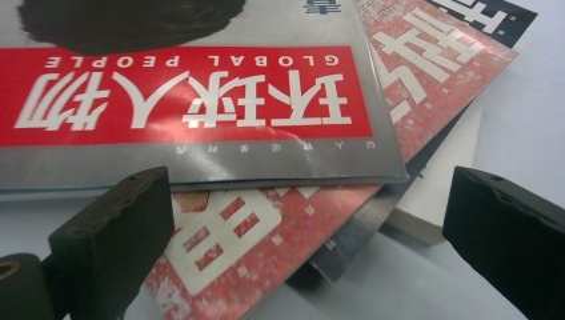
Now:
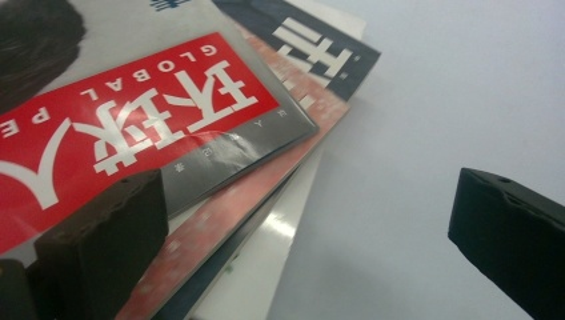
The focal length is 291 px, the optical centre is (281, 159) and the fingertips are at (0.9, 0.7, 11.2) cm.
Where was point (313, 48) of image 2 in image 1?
[468, 10]
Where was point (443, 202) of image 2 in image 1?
out of view
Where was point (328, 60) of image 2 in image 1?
[484, 20]
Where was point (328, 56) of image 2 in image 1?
[483, 17]
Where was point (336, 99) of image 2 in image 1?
[501, 45]
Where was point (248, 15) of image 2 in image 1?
out of view
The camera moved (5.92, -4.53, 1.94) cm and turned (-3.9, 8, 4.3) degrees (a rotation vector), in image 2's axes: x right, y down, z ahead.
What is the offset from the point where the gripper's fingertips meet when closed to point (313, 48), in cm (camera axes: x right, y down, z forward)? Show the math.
Match in image 1: (468, 10)
Lens distortion: small
Without the rotation = (468, 10) rotated by (3.9, -8, -4.3) degrees = (409, -16)
Disparity in x = 409 - 313 = 96 px
Pixels from centre = 409 - 281 = 128 px
Depth = (focal length * move right - pixels from centre * move ahead) / disparity = (291 * 5.92 - 128 * 1.94) / 96 = (1722.72 - 248.32) / 96 = 1474.4 / 96 = 15.4 cm
Right of the camera = (x - centre x) * depth / focal length = (313 - 281) * 15.4 / 291 = 1.7 cm
Down from the camera = (y - centre y) * depth / focal length = (48 - 159) * 15.4 / 291 = -5.9 cm
From the fingertips = (right, down, depth) - fingertips = (1.7, -5.9, 15.4) - (0.9, 0.7, 11.2) = (0.8, -6.6, 4.2) cm
Between the fingers? no
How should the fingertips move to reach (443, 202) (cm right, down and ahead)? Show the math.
Match in image 1: out of view, so can't triangulate
Estimated depth ≈ 15.1 cm
Right of the camera = (x - centre x) * depth / focal length = (443 - 281) * 15.1 / 291 = 8.4 cm
Down from the camera = (y - centre y) * depth / focal length = (202 - 159) * 15.1 / 291 = 2.2 cm
From the fingertips = (right, down, depth) - fingertips = (8.4, 2.2, 15.1) - (0.9, 0.7, 11.2) = (7.5, 1.5, 3.9) cm
Between the fingers? no
